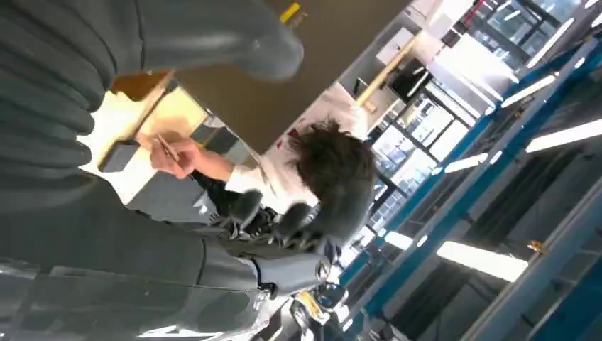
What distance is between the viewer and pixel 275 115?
1.359 feet

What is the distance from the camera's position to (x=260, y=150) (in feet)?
1.324

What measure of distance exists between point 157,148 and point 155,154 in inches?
0.50

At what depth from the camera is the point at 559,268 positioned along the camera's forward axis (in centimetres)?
213.2

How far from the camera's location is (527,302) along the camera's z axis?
218.0 centimetres

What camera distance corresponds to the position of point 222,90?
44.0 cm

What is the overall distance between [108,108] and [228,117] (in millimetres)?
223

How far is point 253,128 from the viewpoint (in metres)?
0.413

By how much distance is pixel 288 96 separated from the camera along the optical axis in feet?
1.380

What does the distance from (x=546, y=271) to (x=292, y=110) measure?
2.583 meters

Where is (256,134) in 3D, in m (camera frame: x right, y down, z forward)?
(-0.060, -0.051, 0.410)

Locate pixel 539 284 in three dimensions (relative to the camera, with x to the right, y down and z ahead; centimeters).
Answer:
(169.7, 79.6, 216.4)

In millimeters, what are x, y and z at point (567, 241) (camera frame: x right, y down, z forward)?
(1846, 479, 2109)

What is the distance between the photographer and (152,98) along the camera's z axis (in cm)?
55.9

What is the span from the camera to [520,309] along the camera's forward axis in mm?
2186
